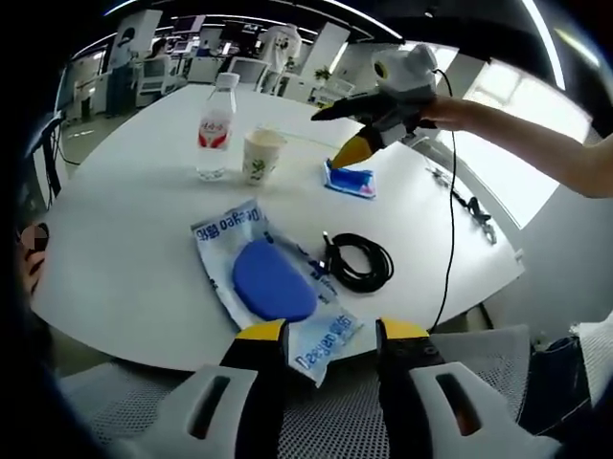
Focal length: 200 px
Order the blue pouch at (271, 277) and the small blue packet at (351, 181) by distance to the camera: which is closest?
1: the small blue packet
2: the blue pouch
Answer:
2
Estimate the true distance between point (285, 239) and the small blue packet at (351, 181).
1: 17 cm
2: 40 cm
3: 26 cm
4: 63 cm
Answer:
3
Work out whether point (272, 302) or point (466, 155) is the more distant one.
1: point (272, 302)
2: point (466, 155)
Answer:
2
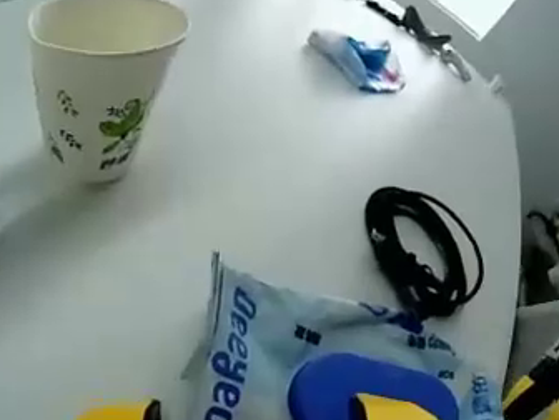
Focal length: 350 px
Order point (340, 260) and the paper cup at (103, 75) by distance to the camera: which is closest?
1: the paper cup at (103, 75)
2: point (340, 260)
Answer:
1
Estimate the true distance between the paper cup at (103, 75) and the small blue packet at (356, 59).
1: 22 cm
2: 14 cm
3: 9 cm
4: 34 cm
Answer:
4
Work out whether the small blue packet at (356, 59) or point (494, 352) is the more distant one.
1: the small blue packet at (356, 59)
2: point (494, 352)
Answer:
1
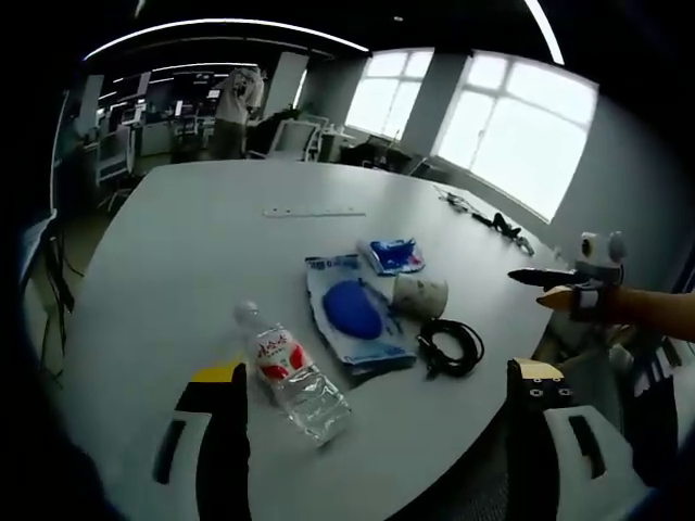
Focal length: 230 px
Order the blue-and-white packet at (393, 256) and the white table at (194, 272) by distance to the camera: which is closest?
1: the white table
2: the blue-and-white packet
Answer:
1
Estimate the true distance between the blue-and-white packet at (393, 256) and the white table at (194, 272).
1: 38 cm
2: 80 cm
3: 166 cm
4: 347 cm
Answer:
1
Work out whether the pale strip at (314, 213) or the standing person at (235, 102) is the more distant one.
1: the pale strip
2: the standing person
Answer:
2
